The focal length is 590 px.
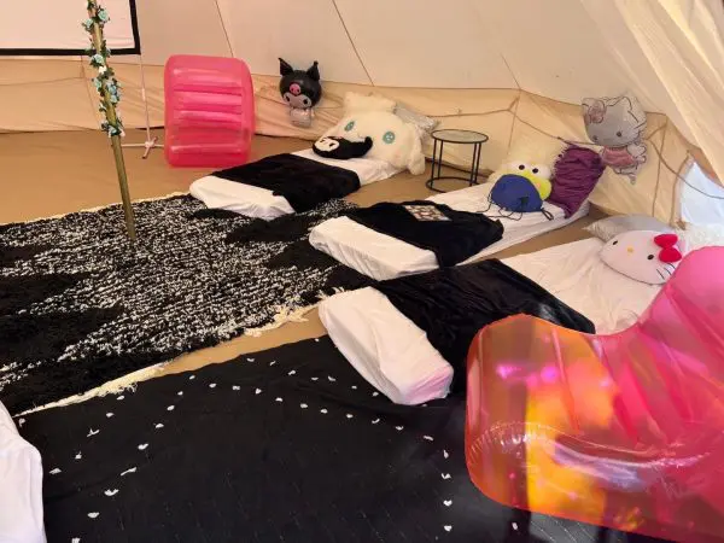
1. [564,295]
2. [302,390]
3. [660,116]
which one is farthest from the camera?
[660,116]

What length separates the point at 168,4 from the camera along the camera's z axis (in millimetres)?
4395

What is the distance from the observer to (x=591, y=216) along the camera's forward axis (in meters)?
3.61

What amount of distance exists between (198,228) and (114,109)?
2.42ft

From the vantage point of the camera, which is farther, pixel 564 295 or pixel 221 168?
pixel 221 168

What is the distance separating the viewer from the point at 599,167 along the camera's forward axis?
11.0 ft

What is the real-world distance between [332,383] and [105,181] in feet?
8.26

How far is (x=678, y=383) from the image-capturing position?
1.69 m

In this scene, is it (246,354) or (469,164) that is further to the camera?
(469,164)

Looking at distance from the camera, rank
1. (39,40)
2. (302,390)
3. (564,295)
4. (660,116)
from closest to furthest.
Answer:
(302,390)
(564,295)
(660,116)
(39,40)

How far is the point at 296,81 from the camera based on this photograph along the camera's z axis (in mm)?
4480

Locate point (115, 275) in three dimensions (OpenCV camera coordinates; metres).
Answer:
(-1.12, 0.02, 2.67)

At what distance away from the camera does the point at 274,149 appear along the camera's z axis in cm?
464

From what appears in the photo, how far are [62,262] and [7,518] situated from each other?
66.4 inches

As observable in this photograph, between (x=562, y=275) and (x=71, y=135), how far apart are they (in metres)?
3.94

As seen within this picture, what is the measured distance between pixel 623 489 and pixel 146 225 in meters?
2.62

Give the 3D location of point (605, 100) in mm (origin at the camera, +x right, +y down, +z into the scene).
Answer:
(1241, -871, 2996)

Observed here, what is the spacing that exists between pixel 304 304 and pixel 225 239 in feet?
2.54

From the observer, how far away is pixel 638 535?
5.13 ft

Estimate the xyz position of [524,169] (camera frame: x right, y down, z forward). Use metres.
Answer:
(0.95, -0.60, 3.45)

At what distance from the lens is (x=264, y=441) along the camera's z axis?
1789 millimetres

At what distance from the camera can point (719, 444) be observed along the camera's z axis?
1.42 meters

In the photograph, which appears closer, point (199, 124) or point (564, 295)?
point (564, 295)
